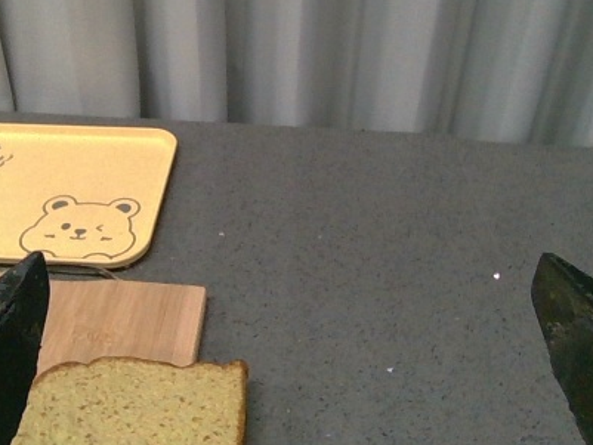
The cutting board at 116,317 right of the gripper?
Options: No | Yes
No
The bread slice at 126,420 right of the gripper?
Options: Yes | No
No
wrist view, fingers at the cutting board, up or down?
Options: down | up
down
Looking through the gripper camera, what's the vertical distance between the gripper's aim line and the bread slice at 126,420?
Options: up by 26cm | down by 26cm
down by 26cm
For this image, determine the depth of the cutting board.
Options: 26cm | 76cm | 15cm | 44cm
44cm
